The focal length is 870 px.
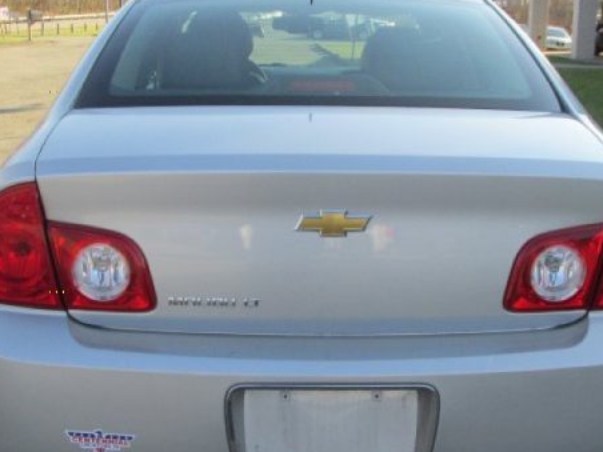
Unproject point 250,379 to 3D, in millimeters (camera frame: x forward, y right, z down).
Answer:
(1837, -107, 322)

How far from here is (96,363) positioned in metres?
1.87

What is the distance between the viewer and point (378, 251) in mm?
1880

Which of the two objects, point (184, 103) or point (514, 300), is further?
point (184, 103)

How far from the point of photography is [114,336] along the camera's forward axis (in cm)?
192

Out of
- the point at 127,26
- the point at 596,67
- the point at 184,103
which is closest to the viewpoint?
the point at 184,103

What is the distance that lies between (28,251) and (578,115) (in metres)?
1.52

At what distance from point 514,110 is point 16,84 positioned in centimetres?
1695

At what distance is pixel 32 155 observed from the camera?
2.07 m

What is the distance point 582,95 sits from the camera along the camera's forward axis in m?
14.9

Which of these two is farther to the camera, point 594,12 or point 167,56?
point 594,12

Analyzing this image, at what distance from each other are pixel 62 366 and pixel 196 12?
1530 mm

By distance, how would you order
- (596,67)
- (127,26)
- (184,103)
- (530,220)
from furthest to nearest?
(596,67) → (127,26) → (184,103) → (530,220)

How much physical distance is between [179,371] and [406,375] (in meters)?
0.48

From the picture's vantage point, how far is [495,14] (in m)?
3.16

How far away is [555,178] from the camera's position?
192cm

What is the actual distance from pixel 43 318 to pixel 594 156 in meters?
1.32

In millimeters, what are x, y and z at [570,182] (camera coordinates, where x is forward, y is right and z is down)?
(1922, 594, -97)

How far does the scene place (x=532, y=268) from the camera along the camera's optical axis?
1933 millimetres

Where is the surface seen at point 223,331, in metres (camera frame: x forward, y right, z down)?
(1.91, -0.17, 0.23)

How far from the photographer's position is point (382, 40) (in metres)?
2.92

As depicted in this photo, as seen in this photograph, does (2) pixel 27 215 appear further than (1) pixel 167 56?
No

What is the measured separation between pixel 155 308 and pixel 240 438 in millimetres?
336
